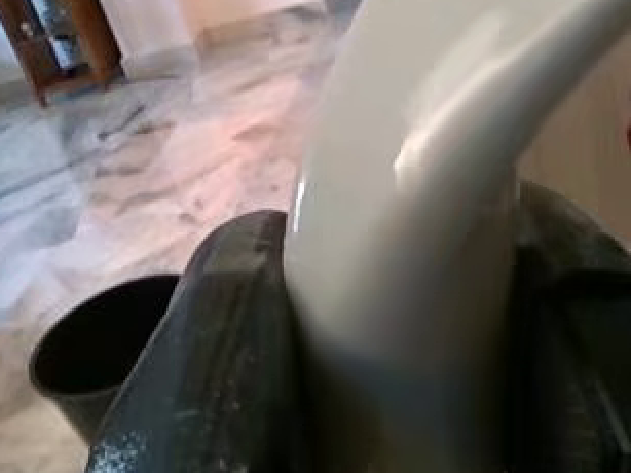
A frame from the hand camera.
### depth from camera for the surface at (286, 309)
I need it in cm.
7.0

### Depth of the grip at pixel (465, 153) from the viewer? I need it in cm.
6.2

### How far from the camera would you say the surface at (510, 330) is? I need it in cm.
7.5

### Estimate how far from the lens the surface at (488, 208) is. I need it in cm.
6.4

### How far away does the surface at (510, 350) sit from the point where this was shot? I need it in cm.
7.6

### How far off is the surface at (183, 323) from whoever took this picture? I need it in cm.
6.5

